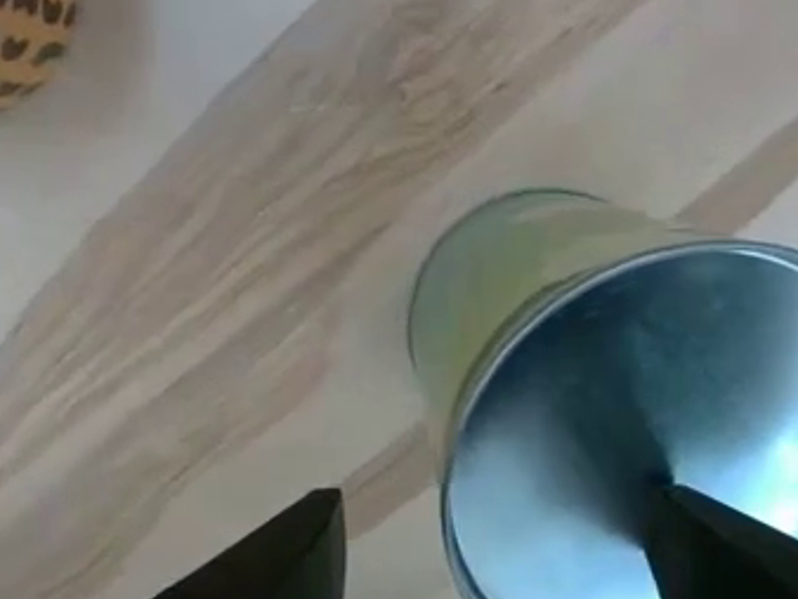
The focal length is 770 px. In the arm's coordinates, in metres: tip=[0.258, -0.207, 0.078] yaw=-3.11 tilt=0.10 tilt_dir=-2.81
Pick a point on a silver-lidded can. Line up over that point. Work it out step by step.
Silver-lidded can: at (681, 465)
Going straight down, the gripper lands at: (494, 509)
Offset right in the image ≈ 0.027 m
Offset up in the image ≈ 0.006 m
Image right, in the arm's axes = (cos(yaw), sin(yaw)) = (cos(-3.11), sin(-3.11)) = (-1.000, -0.032)
Image up, in the arm's axes = (-sin(yaw), cos(yaw)) = (0.032, -1.000)
Move = offset right × image right + offset up × image up = 0.027 × (-1.000, -0.032) + 0.006 × (0.032, -1.000) = (-0.027, -0.007) m
New position = tip + move = (0.258, -0.207) + (-0.027, -0.007) = (0.231, -0.214) m
Length of the move = √((-0.027)² + (-0.007)²) = 0.028 m
Lined up already (within 0.02 m)? 0.028 ≥ 0.02, so no
